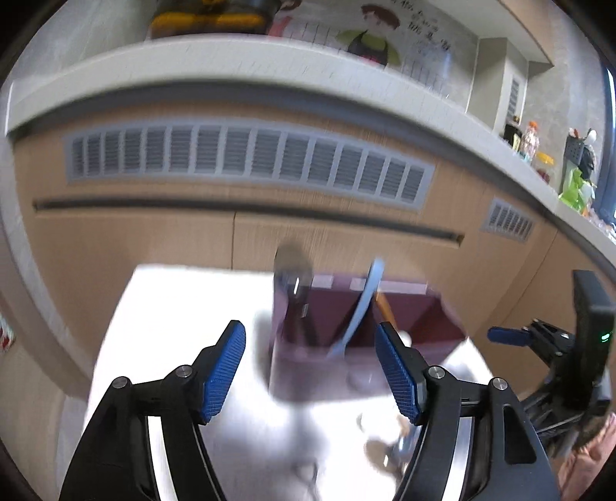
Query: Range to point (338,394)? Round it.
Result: 20 centimeters.
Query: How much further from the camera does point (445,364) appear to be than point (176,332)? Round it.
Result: 4 centimeters.
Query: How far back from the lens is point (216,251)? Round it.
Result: 33 centimeters.
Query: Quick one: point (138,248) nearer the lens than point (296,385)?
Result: No.
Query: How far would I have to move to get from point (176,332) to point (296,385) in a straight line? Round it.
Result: 16 centimeters.
